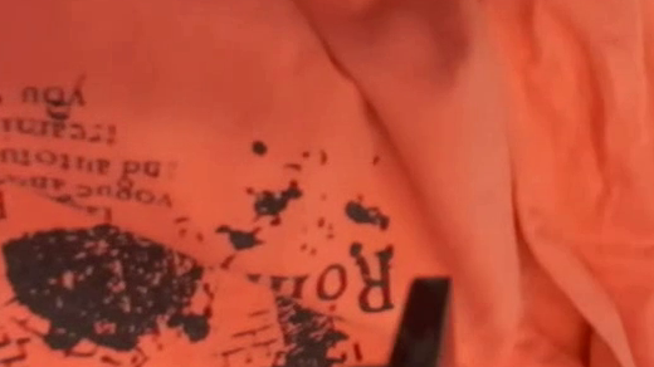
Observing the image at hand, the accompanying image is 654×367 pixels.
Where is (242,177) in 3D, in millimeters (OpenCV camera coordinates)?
(-20, -1, 236)

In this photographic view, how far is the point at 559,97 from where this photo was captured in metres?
0.274

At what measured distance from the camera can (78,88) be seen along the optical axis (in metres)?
0.218

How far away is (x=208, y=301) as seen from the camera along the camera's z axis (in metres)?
0.276

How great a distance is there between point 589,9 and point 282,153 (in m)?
0.100

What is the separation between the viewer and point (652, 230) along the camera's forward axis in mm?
299

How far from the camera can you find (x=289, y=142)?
0.776ft

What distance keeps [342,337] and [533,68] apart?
0.103 metres

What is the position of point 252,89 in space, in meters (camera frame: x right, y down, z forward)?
(-0.017, -0.022, 0.229)

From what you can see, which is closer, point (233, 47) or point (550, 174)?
point (233, 47)

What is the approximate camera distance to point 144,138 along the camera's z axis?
22.6 cm

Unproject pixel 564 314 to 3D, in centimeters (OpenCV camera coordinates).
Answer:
(8.2, 4.6, 31.4)

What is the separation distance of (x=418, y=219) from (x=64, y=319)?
0.316 ft

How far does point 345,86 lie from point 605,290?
0.128 meters

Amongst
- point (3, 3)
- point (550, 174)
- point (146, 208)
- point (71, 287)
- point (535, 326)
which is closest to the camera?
point (3, 3)

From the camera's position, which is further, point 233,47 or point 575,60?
point 575,60

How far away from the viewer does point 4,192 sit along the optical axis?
25.2 cm

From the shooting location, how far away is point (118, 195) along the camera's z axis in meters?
0.234

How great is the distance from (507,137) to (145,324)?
4.48 inches

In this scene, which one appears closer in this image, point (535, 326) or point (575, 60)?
point (575, 60)

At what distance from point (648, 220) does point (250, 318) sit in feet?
0.435

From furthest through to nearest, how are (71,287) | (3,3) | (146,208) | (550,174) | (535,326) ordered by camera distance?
(535,326) → (550,174) → (71,287) → (146,208) → (3,3)

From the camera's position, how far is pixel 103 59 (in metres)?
0.218
